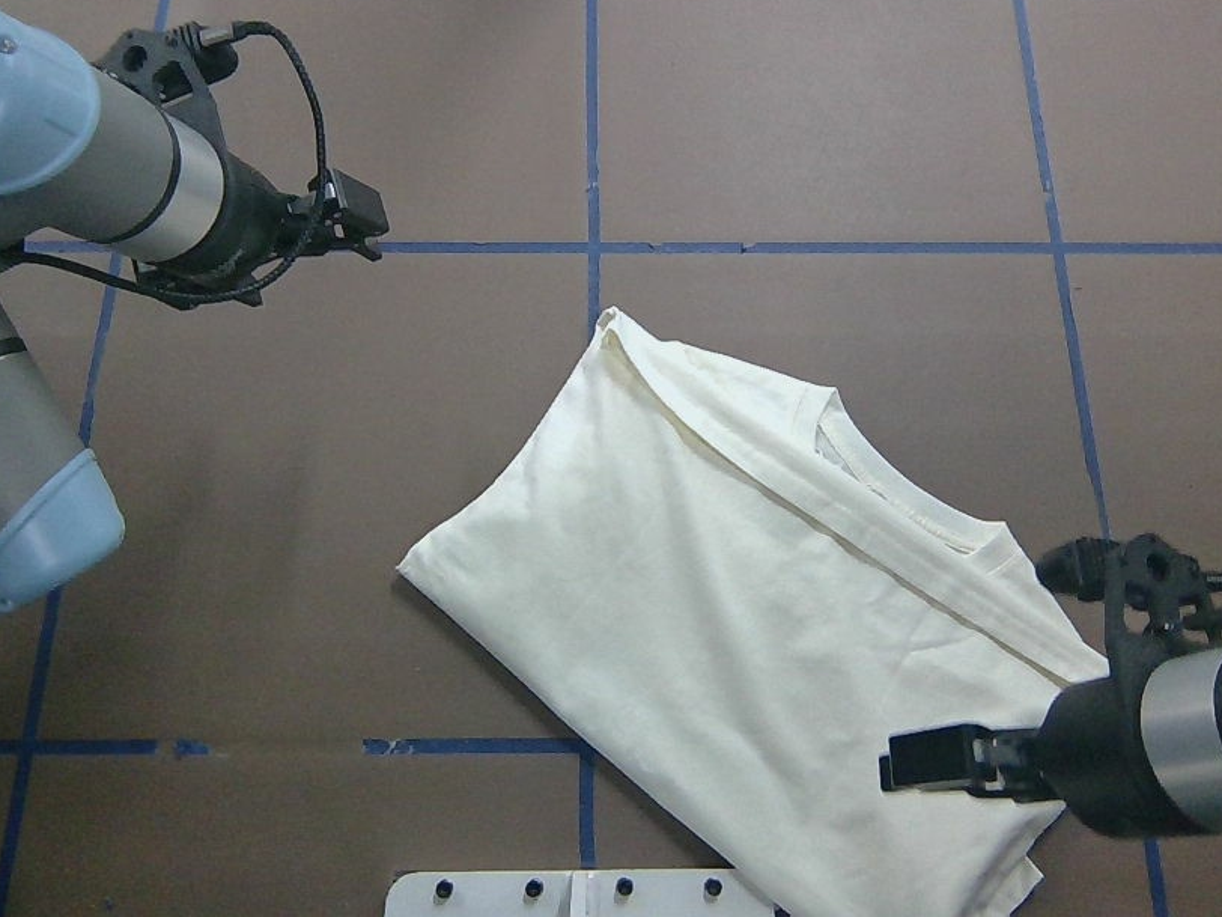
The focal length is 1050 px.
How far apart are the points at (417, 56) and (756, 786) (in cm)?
68.8
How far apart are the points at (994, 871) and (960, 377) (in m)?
0.366
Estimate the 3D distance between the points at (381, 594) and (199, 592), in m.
0.137
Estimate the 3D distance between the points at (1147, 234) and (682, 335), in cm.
41.3
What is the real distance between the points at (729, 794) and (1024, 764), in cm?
26.6
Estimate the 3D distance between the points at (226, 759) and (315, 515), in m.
0.183
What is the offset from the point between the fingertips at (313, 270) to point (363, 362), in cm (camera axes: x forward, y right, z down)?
13.1, 0.3, 6.2
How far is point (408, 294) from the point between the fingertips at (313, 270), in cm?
16.4
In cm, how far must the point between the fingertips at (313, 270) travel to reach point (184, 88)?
17.3
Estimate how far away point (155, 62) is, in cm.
57.9
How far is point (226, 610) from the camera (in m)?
0.790
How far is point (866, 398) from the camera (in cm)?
85.4
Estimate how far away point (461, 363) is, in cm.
86.0
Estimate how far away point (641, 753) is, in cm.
73.8
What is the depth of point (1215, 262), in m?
0.896
